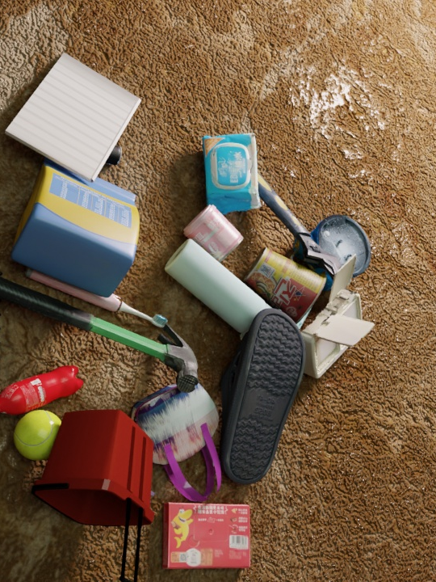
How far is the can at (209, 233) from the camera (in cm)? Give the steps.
Edge pixels: (195, 216), (230, 253)
Actual span parallel to the image plane ≈ 8.1 cm
Span in the image = √((230 − 195)² + (253 − 216)²) = 51 px
Focal length ≈ 740 px
Depth = focal length × actual span ÷ span in the image = 740 × 8.1 ÷ 51 = 117.5 cm
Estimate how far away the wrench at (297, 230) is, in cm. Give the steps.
Edge pixels: (258, 189), (336, 273)
Actual span parallel to the image plane ≈ 19.4 cm
Span in the image = √((336 − 258)² + (273 − 189)²) = 115 px
Depth = focal length × actual span ÷ span in the image = 740 × 19.4 ÷ 115 = 124.8 cm
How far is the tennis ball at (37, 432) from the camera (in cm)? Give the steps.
Edge pixels: (44, 409), (25, 458)
Actual span parallel to the image plane ≈ 6.8 cm
Span in the image = √((44 − 25)² + (458 − 409)²) = 53 px
Depth = focal length × actual span ÷ span in the image = 740 × 6.8 ÷ 53 = 94.9 cm
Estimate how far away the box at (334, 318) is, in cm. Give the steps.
Edge pixels: (353, 255), (316, 378)
Actual span parallel to the image plane ≈ 20.8 cm
Span in the image = √((353 − 316)² + (378 − 255)²) = 128 px
Depth = focal length × actual span ÷ span in the image = 740 × 20.8 ÷ 128 = 120.2 cm
